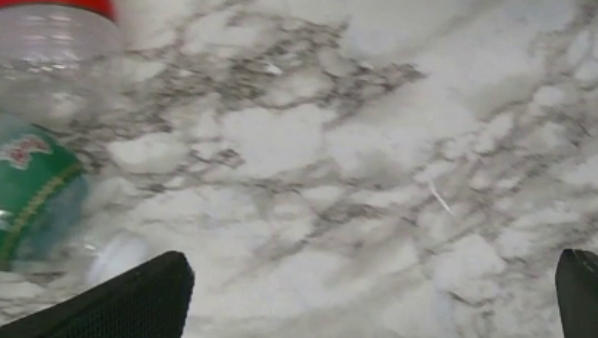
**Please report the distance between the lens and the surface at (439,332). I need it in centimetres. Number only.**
35.4

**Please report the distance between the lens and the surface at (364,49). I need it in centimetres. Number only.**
38.9

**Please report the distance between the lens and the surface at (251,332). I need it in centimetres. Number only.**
34.5

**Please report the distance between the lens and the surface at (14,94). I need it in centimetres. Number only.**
35.5

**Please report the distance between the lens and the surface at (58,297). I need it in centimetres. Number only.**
34.0

